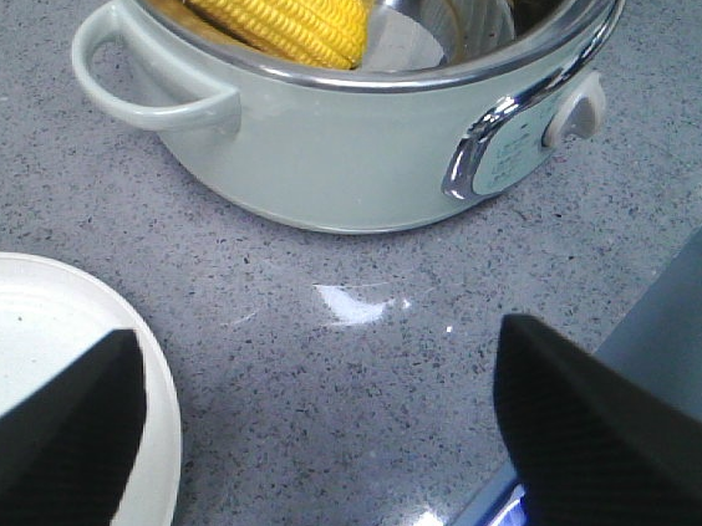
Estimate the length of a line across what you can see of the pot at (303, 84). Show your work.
True span ≈ 21.4 cm
Opposite edges: (81, 84), (599, 84)
Apparent span = 599 − 81 = 518 px
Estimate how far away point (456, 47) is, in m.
0.369
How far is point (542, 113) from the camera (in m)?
0.260
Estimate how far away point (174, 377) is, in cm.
30.2
